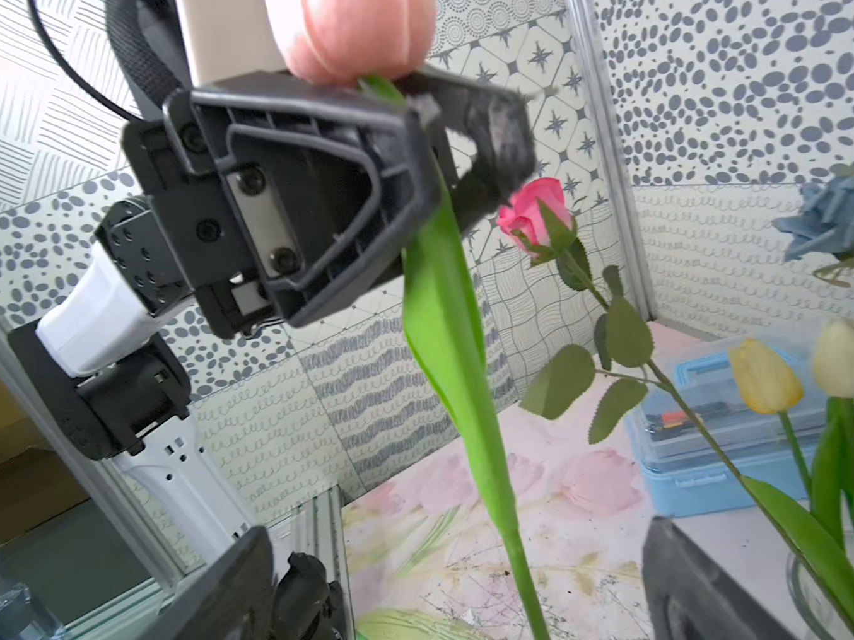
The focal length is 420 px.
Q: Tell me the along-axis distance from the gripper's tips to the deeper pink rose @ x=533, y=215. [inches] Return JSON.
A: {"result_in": 9.7}
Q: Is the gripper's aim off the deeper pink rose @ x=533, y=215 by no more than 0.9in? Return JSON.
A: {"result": false}
